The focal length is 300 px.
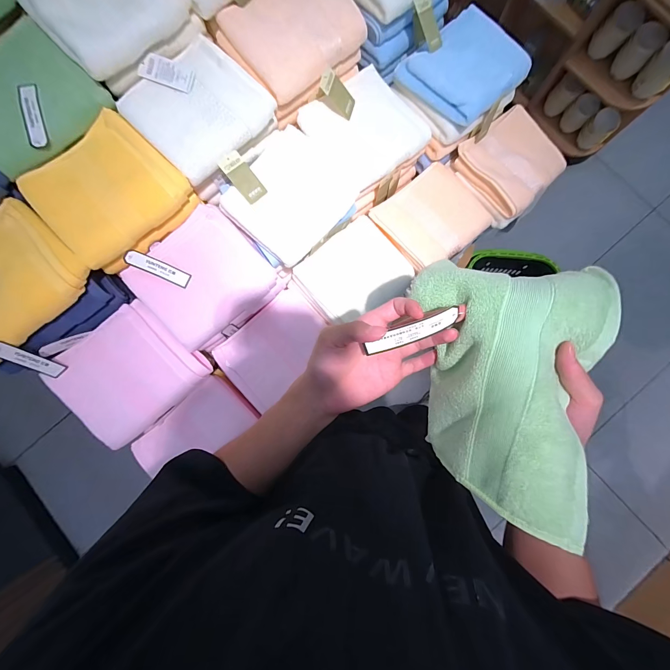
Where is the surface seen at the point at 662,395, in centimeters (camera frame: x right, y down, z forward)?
(162.9, 29.8, 151.2)

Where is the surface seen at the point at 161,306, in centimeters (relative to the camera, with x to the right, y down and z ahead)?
(-28.5, -4.7, 50.0)

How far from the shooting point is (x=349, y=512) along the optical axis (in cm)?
29.2

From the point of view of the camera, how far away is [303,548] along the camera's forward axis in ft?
0.802

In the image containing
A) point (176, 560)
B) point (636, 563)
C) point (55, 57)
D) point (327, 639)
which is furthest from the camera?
point (636, 563)

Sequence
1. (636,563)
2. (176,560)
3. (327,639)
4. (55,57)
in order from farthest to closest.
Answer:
1. (636,563)
2. (55,57)
3. (176,560)
4. (327,639)

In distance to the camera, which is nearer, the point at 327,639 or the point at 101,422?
the point at 327,639

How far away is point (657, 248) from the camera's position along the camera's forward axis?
1504mm

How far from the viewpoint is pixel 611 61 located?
4.244 feet

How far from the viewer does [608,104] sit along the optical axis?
54.05 inches

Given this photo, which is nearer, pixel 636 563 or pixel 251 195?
pixel 251 195

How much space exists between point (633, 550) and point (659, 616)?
0.251 meters

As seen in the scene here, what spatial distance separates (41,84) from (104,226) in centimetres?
23.3

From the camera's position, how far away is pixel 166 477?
363 millimetres

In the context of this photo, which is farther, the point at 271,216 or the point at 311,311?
the point at 311,311

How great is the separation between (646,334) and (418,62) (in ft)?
5.868

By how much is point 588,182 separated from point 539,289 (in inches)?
81.27

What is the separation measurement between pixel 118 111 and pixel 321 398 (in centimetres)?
54.6

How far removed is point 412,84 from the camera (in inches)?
21.24

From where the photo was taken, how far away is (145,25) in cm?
45.2

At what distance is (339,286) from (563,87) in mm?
1757

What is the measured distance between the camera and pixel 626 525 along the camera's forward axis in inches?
57.69

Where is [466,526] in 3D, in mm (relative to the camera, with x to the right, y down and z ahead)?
(141, 206, 326)
